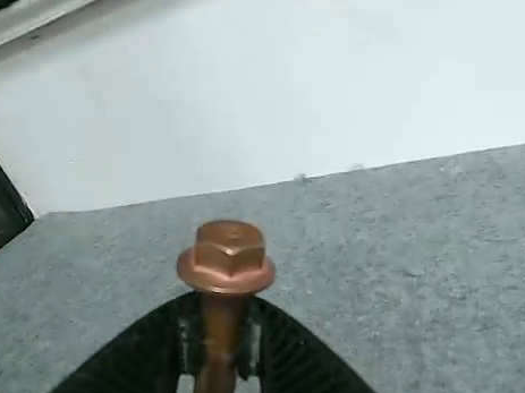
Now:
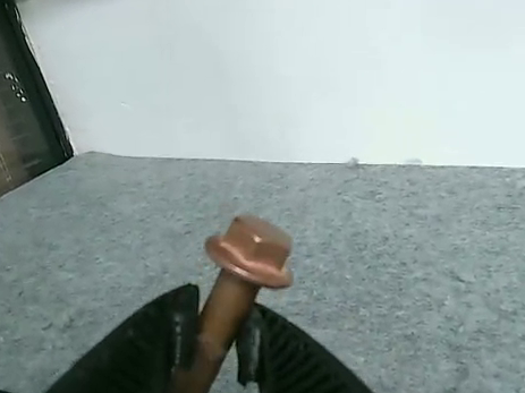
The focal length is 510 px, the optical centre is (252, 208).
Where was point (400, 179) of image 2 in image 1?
[347, 186]
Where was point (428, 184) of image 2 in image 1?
[371, 186]
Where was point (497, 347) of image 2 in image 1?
[451, 333]
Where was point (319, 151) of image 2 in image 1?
[267, 173]
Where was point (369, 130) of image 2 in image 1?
[309, 146]
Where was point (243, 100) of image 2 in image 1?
[186, 138]
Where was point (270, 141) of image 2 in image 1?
[220, 171]
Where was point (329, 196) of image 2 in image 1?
[283, 215]
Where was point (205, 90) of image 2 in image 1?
[149, 134]
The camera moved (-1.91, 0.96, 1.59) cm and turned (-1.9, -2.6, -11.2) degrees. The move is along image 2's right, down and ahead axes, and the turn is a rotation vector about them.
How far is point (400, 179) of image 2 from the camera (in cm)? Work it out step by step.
Same point in image 1: (347, 186)
Lens distortion: small
Corrected for the turn = (347, 186) rotated by (1.9, 2.6, 11.2) degrees = (375, 190)
Parallax in x = 375 - 400 = -25 px
Pixels from centre = 375 - 252 = 123 px
Depth = (focal length * move right - pixels from centre * move ahead) / parallax = (510 * (-1.91) - 123 * 1.59) / (-25) = (-974.1 - 195.57) / (-25) = -1169.67 / (-25) = 46.8 cm
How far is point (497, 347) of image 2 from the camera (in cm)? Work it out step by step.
Same point in image 1: (451, 333)
Lens distortion: small
Corrected for the turn = (451, 333) rotated by (1.9, 2.6, 11.2) degrees = (449, 356)
Parallax in x = 449 - 497 = -48 px
Pixels from centre = 449 - 252 = 197 px
Depth = (focal length * move right - pixels from centre * move ahead) / parallax = (510 * (-1.91) - 197 * 1.59) / (-48) = (-974.1 - 313.23) / (-48) = -1287.33 / (-48) = 26.8 cm
